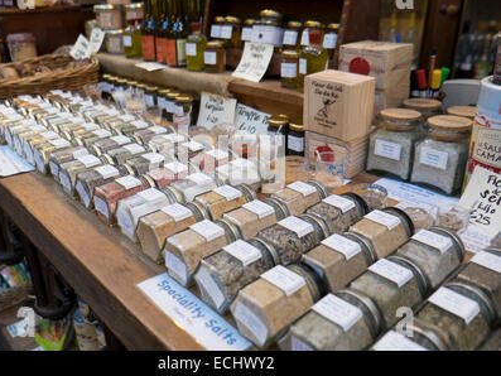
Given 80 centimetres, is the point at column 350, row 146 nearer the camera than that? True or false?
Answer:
False
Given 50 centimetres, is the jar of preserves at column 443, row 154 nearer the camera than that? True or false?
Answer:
False
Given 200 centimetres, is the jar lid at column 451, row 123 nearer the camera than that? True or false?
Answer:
True
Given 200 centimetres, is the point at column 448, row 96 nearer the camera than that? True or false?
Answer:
True
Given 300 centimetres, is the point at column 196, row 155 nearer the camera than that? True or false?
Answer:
True
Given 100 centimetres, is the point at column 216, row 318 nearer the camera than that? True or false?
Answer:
True
